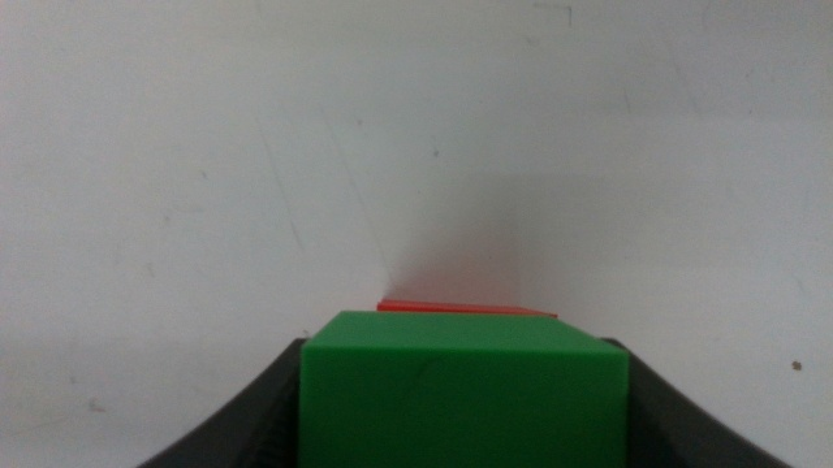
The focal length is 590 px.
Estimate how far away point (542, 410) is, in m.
0.101
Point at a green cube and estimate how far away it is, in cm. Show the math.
Position in the image: (456, 390)
Edges: (301, 390), (626, 390)
Apparent span = 626 - 301 = 325 px
True span: about 5.3 cm
Distance from the camera = focal length * true span / apparent span = 590 * 5.3 / 325 = 9.6 cm
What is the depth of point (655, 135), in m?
0.217
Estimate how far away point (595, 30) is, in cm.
21.8
